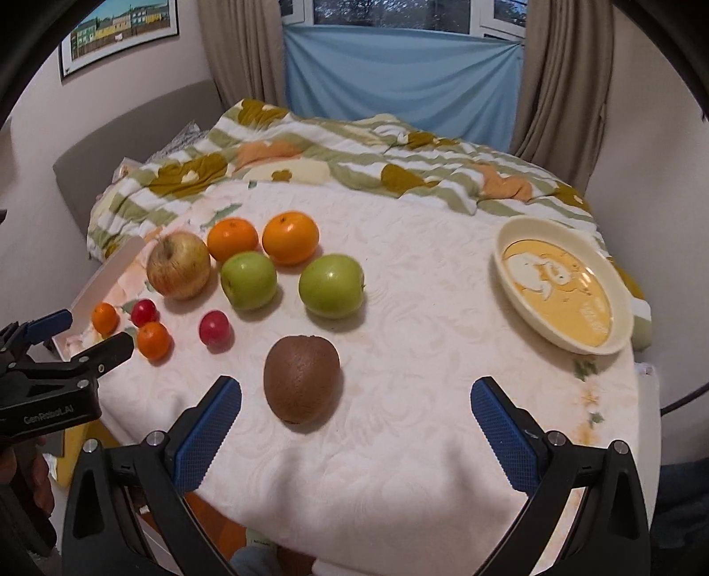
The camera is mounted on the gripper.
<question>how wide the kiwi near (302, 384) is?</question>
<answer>Looks like 5.2 centimetres.</answer>
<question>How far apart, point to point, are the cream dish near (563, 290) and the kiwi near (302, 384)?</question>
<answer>It comes to 28.9 centimetres.</answer>
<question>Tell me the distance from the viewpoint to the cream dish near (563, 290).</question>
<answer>24.4 centimetres.</answer>
